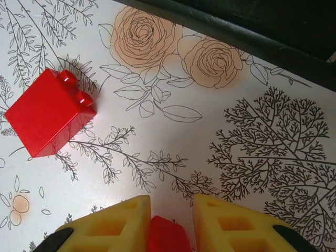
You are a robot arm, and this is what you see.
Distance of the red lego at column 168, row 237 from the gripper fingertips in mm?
17 millimeters.
